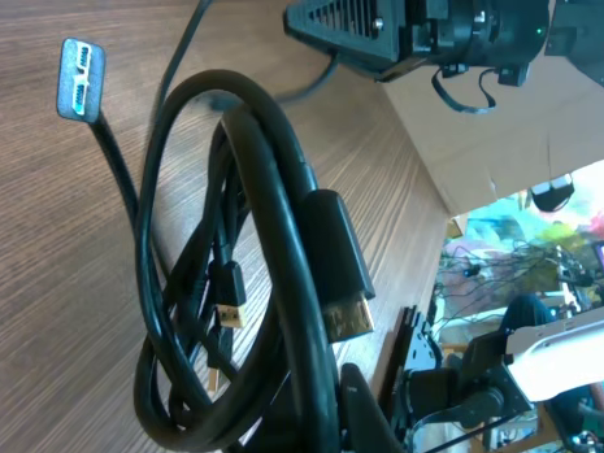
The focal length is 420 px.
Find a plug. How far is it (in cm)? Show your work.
Pixel: (343, 281)
Opposite edges: (318, 189), (357, 335)
Size in pixels = √((357 - 318)² + (335 - 189)²) = 151 px
True size ≈ 3.1 cm
Distance = focal length × true size / size in pixels = 420 × 3.1 / 151 = 8.6 cm
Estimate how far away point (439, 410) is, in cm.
48.0
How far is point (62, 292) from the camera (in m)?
0.27
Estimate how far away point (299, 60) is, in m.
0.61
